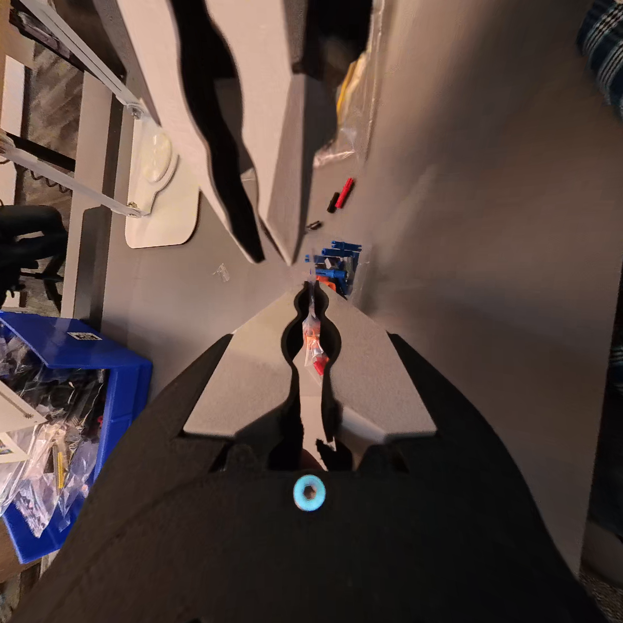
(1) From where this photo was taken, how far away is the loose red pin at pixel column 344, row 192?
Solution: 0.206 m
(2) Give me the depth of pixel column 41, row 59.
Solution: 3.050 m
(3) Report the depth value at the grey table at pixel column 472, row 303.
Solution: 0.164 m
(4) Give me the range from the camera to the white base plate at pixel column 158, row 202.
Solution: 0.347 m
